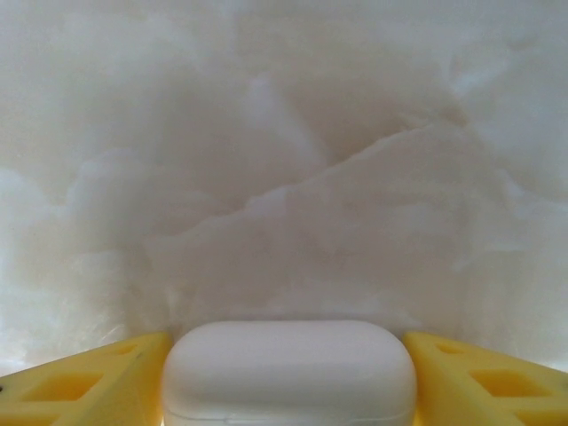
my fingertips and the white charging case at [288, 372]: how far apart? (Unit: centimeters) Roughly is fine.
2 centimeters

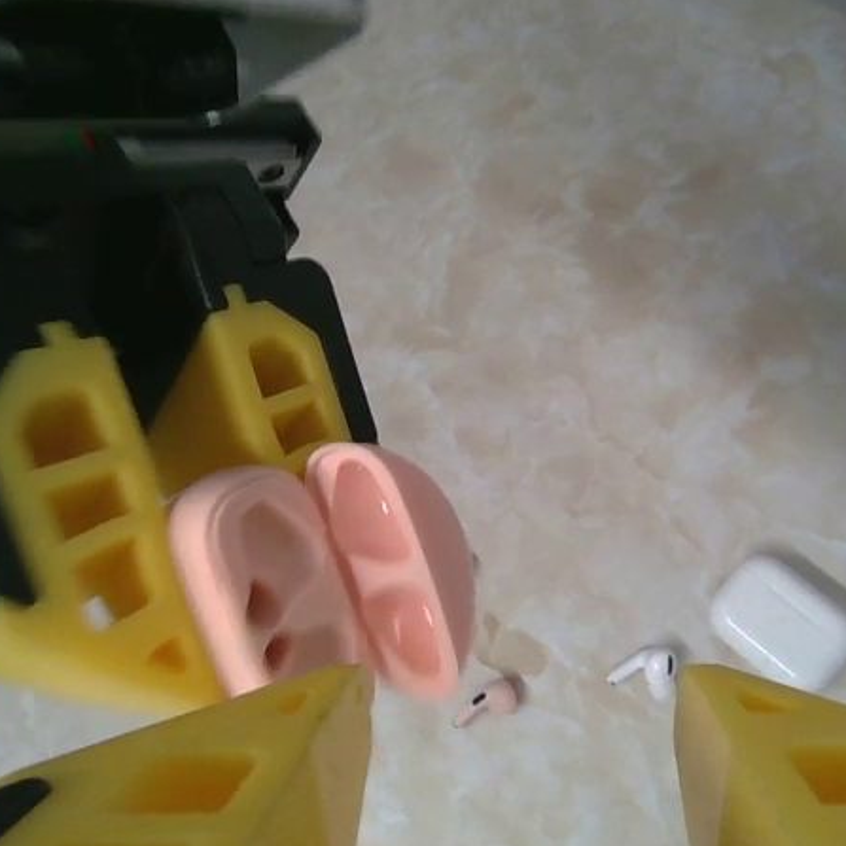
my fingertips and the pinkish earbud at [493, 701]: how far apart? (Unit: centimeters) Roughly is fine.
27 centimeters

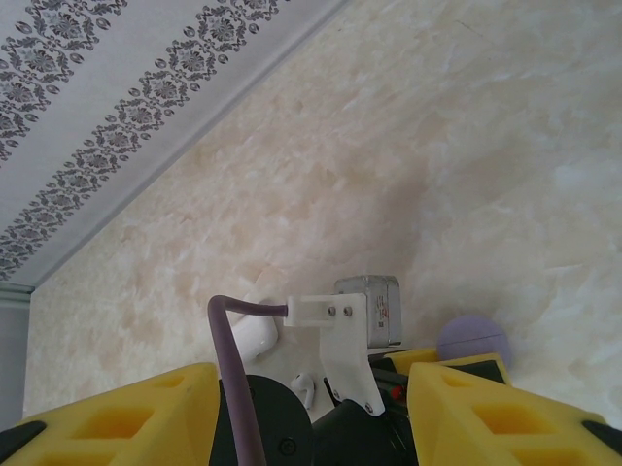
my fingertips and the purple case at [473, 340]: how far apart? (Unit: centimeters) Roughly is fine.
22 centimeters

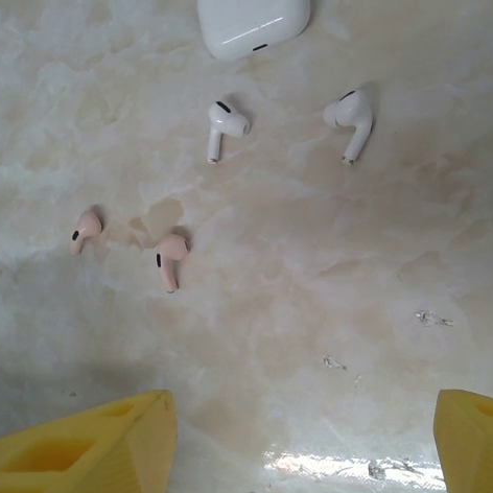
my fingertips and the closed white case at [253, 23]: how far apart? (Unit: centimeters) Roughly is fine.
19 centimeters

